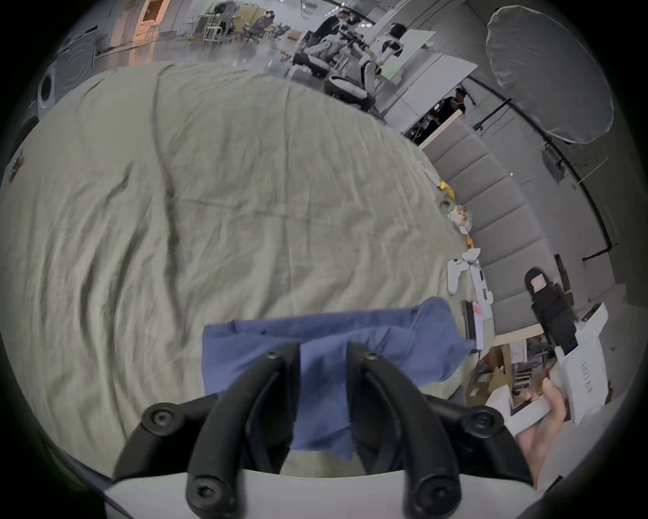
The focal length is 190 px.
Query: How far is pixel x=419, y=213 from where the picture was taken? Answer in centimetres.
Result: 52.2 centimetres.
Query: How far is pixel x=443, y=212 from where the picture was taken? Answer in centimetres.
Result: 64.8 centimetres.
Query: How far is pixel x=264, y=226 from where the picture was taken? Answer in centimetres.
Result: 24.8 centimetres.
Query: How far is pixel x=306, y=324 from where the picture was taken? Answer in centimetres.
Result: 20.8 centimetres.
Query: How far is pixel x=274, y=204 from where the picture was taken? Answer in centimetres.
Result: 27.2 centimetres.
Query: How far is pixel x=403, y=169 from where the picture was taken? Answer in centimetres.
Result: 61.7 centimetres.
